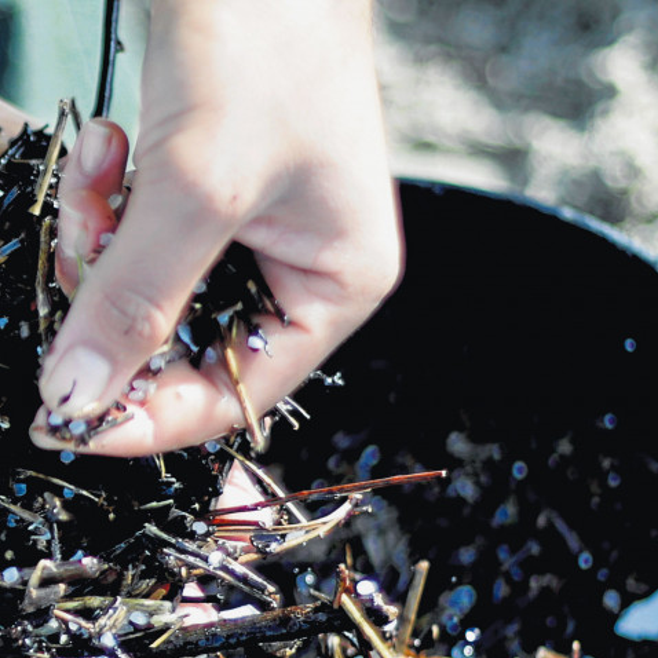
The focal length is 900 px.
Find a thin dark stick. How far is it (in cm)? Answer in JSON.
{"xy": [336, 492], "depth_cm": 27.1}
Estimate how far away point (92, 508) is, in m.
0.233
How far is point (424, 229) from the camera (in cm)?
31.3
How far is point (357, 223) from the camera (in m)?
0.222
